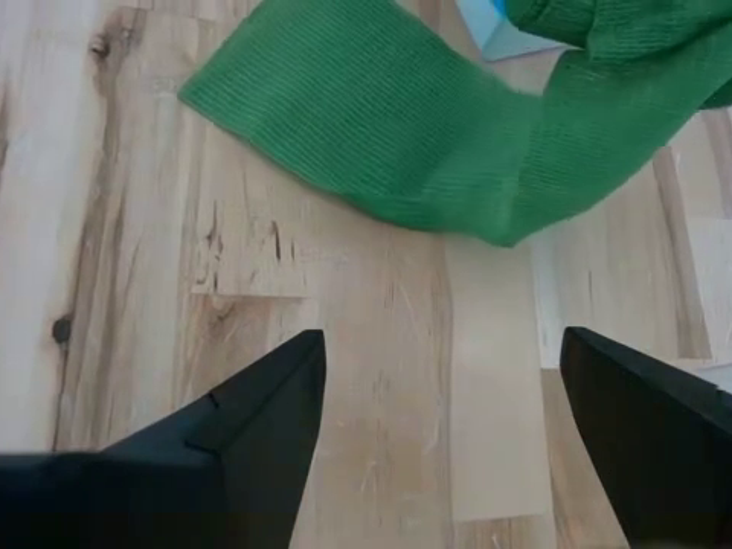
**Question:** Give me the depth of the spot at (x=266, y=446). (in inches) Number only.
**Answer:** 2.9

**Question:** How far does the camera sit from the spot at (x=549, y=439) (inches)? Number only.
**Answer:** 7.4

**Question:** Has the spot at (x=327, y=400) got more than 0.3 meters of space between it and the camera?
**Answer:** no

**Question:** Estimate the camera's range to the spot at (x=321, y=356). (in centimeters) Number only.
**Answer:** 10.2

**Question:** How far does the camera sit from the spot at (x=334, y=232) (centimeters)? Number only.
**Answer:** 19.2

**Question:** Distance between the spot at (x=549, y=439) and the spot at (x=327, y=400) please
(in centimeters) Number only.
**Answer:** 8.9

